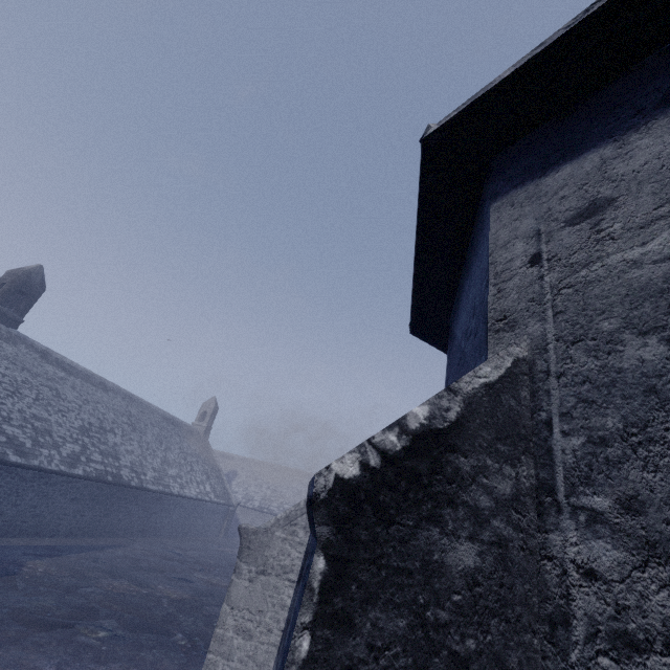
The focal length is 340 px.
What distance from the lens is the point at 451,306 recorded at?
5.53 m

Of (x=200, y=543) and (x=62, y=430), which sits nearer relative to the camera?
(x=62, y=430)

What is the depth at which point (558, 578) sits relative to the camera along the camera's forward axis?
1494 millimetres

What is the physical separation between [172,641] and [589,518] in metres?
12.4

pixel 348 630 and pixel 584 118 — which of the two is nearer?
pixel 348 630

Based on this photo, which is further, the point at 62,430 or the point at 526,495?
the point at 62,430

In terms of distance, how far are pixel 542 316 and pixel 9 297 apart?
2618 cm

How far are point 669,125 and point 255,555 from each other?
947 centimetres

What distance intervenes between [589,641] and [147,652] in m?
11.4

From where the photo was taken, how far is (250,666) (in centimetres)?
686

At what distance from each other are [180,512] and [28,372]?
14.7 metres

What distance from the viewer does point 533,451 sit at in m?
1.81

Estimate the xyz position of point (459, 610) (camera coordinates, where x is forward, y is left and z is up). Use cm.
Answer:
(144, -53, -119)

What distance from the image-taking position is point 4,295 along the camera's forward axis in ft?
61.8

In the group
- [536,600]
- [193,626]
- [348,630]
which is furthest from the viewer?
[193,626]

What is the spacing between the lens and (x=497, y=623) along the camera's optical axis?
4.74 feet

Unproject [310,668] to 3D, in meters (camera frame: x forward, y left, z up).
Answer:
(1.28, 0.09, -1.27)

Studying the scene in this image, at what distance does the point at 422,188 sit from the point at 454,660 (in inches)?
147

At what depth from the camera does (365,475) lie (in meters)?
1.61

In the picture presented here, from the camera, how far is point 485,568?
1.53m

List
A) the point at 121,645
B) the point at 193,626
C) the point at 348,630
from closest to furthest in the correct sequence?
the point at 348,630 → the point at 121,645 → the point at 193,626

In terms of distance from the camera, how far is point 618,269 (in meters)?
1.93

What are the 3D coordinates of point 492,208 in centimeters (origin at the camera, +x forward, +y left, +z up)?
(299, -141, 113)
